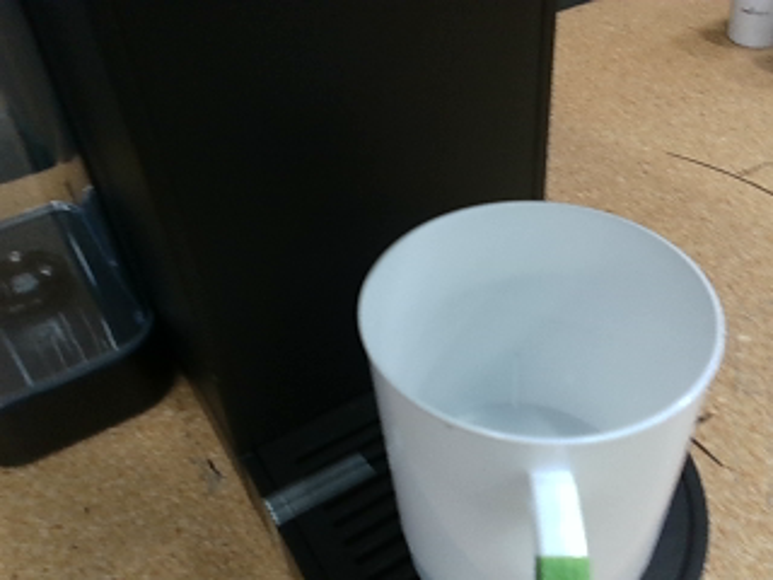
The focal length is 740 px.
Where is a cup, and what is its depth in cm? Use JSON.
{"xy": [544, 339], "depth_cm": 19.8}
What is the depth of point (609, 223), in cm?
17.2
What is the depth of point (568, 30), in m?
0.527
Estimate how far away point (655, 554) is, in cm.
19.6
